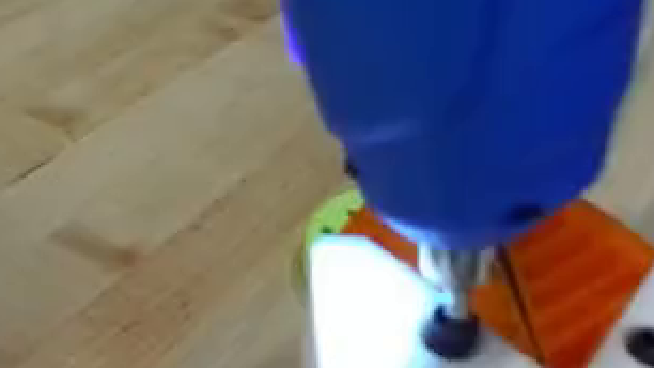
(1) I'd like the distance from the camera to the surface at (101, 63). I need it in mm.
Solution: roughly 500 mm
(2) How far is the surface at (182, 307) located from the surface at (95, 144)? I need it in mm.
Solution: roughly 130 mm
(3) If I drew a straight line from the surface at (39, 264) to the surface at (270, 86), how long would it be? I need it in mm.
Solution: roughly 198 mm
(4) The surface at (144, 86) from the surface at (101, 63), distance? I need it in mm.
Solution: roughly 40 mm
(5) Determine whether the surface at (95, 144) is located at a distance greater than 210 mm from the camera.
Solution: yep
